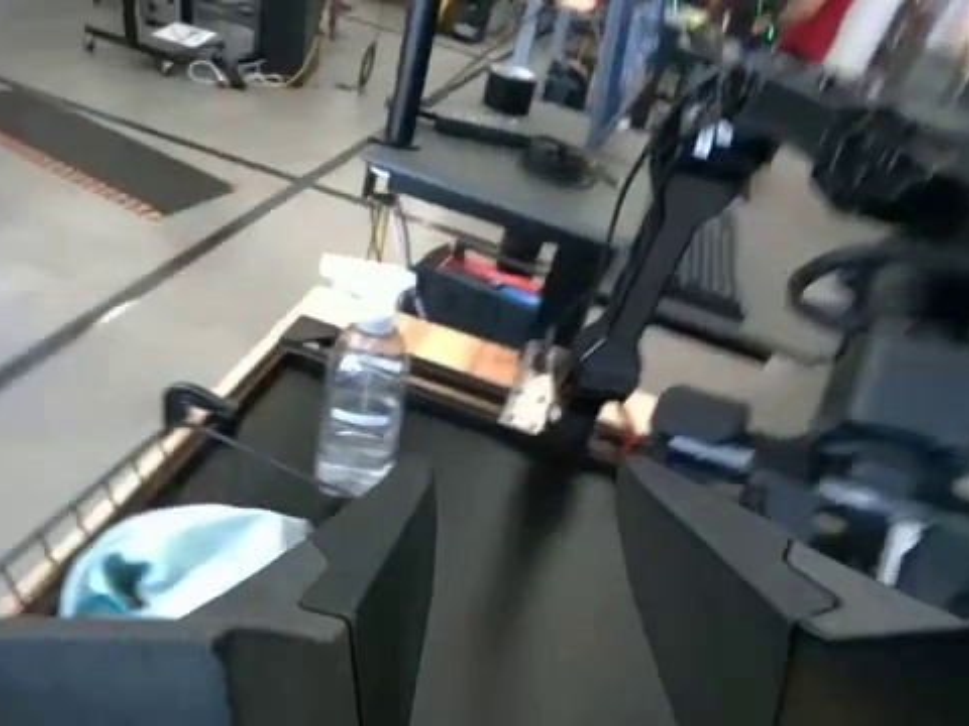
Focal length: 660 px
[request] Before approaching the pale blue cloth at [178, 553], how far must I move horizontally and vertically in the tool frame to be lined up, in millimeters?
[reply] Left: 223 millimeters, then down: 232 millimeters
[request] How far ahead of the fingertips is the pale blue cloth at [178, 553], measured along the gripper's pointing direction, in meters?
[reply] Approximately 0.302 meters
